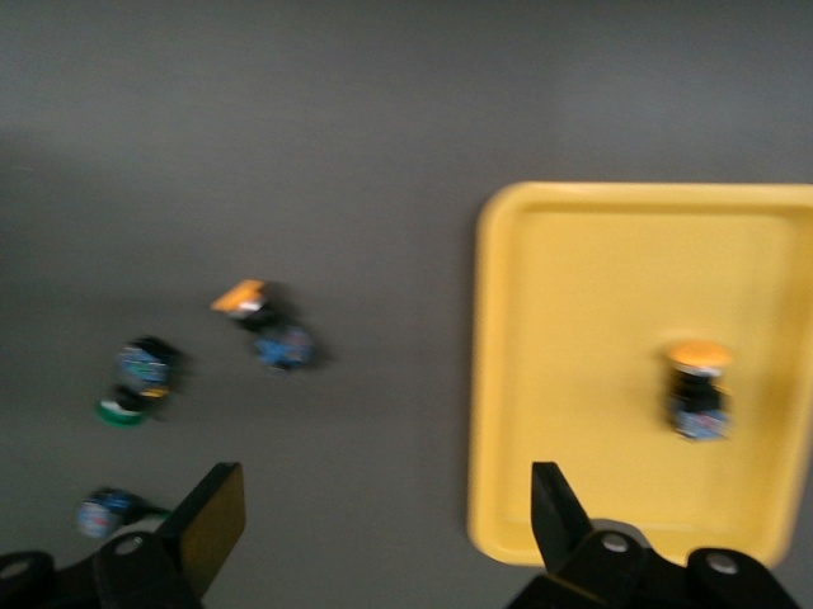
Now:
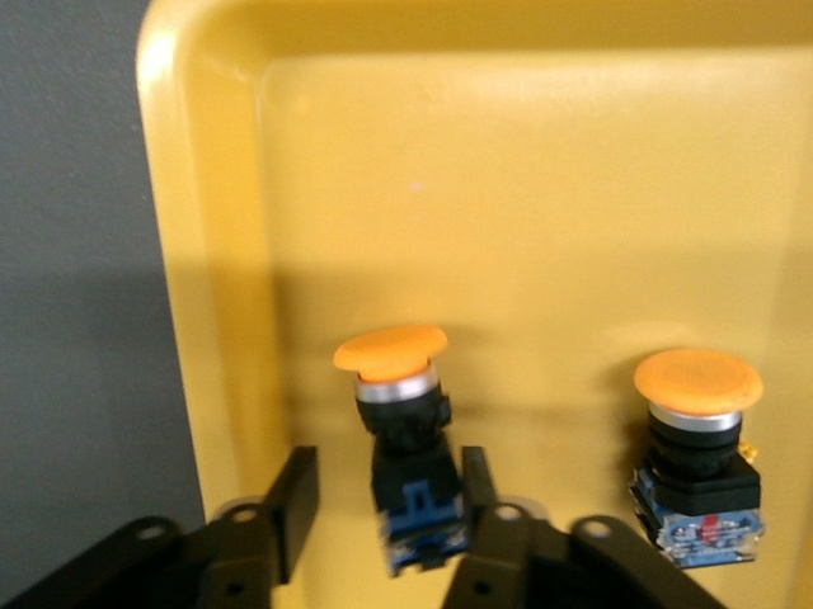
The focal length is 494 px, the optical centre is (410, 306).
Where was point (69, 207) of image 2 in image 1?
[411, 271]
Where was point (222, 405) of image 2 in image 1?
[492, 360]
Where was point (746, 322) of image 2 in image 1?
[722, 328]
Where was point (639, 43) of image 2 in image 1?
[673, 211]
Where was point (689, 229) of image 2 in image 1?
[695, 285]
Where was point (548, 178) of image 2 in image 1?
[632, 263]
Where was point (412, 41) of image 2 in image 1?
[579, 209]
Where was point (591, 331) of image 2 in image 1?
[649, 331]
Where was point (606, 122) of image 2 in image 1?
[658, 240]
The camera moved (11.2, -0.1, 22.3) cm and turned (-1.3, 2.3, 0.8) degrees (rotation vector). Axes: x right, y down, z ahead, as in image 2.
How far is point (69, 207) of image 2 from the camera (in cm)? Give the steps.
In image 1: (411, 271)
Lens distortion: small
Corrected for the turn = (411, 271) rotated by (1.3, -2.3, -0.8) degrees = (391, 260)
Shift in x = 391 - 69 = 322 px
Pixels from centre = 391 - 410 = -19 px
Depth = (focal length × move right - pixels from centre × move ahead) / shift = (494 × 11.2 - (-19) × 22.3) / 322 = (5532.8 - (-423.7)) / 322 = 5956.5 / 322 = 18.5 cm
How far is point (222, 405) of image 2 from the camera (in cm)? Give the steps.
In image 1: (492, 360)
Lens distortion: small
Corrected for the turn = (492, 360) rotated by (1.3, -2.3, -0.8) degrees = (472, 347)
Shift in x = 472 - 222 = 250 px
Pixels from centre = 472 - 410 = 62 px
Depth = (focal length × move right - pixels from centre × move ahead) / shift = (494 × 11.2 - 62 × 22.3) / 250 = (5532.8 - 1382.6) / 250 = 4150.2 / 250 = 16.6 cm
